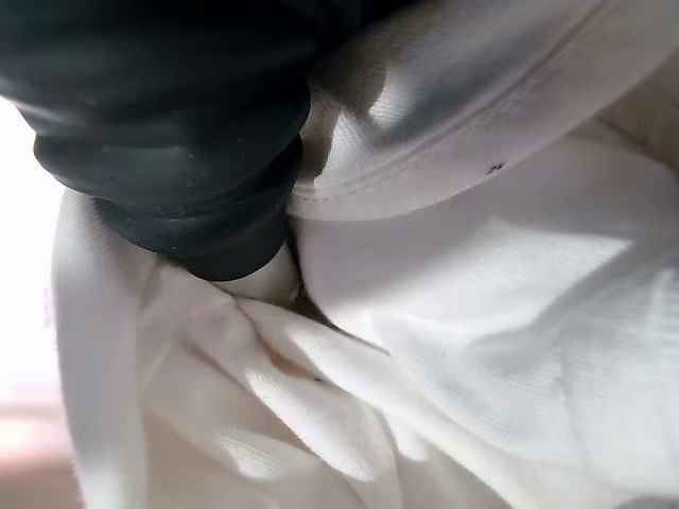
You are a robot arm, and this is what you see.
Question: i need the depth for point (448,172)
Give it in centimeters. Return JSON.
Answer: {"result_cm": 6.1}

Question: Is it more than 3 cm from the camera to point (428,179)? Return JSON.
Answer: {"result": true}

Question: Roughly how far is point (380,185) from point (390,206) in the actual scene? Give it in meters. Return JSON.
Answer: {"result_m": 0.006}

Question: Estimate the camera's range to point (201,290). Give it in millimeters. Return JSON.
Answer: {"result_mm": 80}

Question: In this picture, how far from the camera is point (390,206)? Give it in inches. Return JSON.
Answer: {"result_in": 2.6}

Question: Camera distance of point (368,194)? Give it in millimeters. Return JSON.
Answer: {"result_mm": 65}

